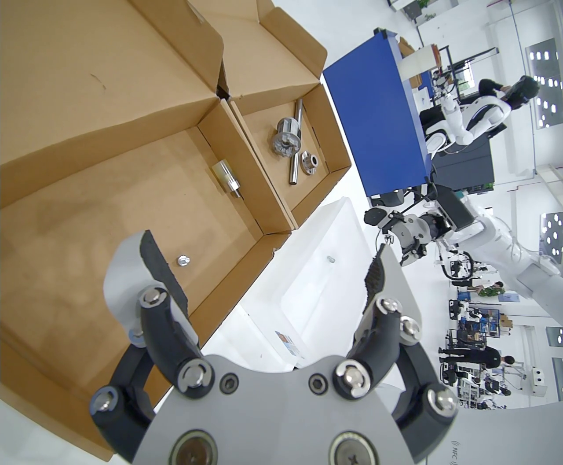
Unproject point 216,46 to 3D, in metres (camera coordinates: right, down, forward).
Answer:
(-0.065, -0.217, 0.228)

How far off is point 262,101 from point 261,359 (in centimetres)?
44.2

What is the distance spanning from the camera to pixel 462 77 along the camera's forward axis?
167.71 inches

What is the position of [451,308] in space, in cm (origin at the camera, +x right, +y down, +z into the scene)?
(524.0, 208.5, 594.0)

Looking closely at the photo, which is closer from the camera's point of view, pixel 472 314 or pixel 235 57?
pixel 235 57

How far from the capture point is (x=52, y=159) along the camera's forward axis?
6.17 inches

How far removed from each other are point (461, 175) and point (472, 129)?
12.707 feet

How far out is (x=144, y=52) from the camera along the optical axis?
21.7cm

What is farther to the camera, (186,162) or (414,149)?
(414,149)

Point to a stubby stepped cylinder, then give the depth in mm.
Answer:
[226, 175], 309 mm

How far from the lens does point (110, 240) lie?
0.709 feet

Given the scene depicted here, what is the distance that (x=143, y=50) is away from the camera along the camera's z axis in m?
0.217

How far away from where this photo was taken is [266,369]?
0.349 metres

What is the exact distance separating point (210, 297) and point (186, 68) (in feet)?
0.946

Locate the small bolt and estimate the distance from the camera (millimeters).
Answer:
(182, 261), 258 millimeters

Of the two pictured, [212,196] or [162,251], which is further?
[212,196]

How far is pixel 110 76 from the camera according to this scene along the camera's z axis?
187mm

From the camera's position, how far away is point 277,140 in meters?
0.402

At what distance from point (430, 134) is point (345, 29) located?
2.006 m
